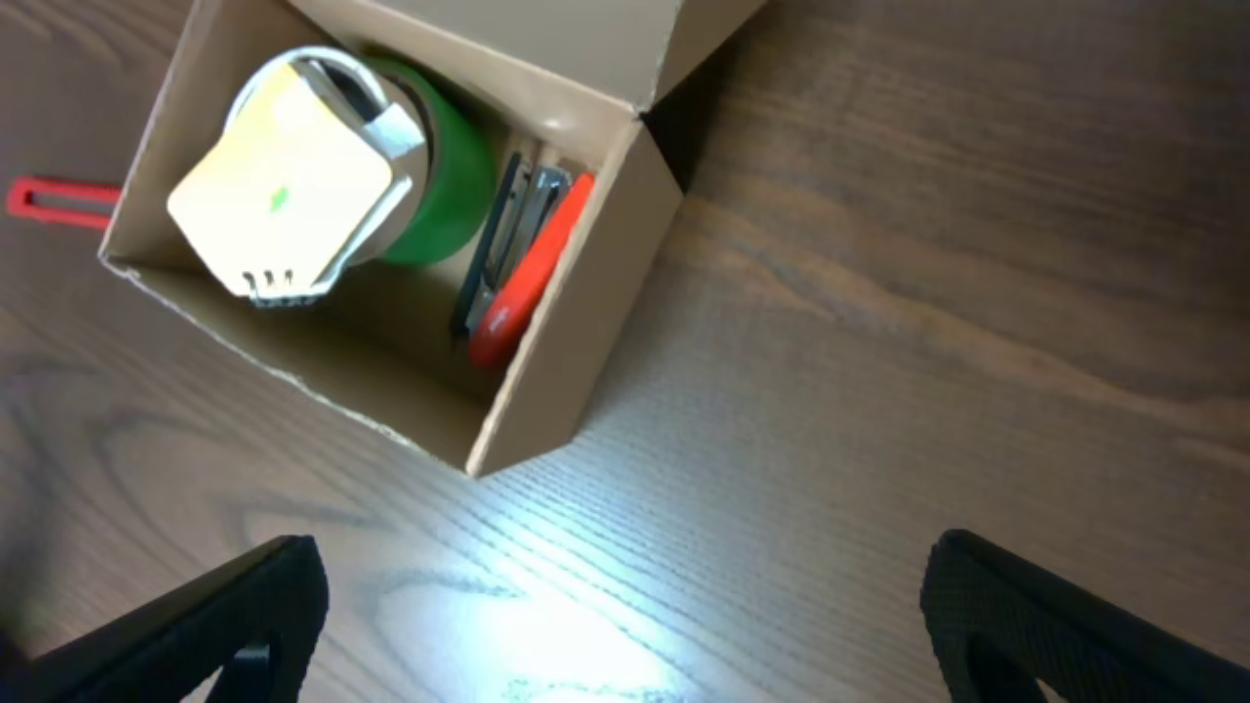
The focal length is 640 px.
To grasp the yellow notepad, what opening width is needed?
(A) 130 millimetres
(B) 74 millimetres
(B) 74 millimetres
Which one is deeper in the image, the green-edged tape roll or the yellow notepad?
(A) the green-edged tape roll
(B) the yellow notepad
(A) the green-edged tape roll
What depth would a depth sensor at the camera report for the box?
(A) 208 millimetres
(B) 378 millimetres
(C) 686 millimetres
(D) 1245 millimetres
(A) 208 millimetres
